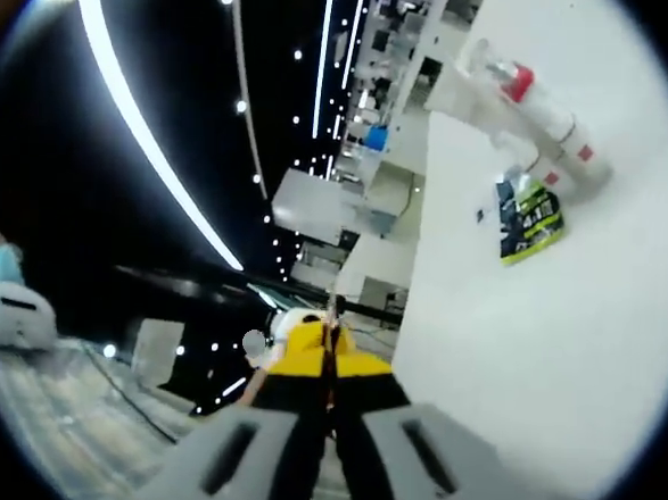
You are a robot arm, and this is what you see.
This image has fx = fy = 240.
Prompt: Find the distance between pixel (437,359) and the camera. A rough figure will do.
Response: Somewhere near 0.3m.

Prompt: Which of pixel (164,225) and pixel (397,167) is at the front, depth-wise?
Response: Pixel (164,225) sits closer.

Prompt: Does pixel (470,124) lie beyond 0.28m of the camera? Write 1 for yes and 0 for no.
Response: 0

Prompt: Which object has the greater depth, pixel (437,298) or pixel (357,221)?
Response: Pixel (357,221) is further.

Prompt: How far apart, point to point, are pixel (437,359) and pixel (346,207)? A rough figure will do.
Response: It comes to 4.3m.

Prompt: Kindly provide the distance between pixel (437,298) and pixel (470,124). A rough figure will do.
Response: Just about 0.3m.

